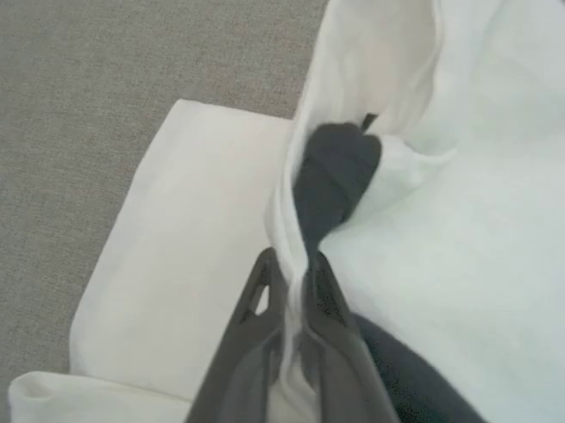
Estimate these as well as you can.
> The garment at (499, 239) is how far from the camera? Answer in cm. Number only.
16.2
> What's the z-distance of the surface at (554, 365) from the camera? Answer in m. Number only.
0.150
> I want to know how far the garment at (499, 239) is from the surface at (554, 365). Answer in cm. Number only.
4.8
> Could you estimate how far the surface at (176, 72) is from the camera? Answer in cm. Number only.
24.2
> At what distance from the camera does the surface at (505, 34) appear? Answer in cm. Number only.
16.5
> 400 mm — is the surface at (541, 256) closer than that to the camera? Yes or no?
yes
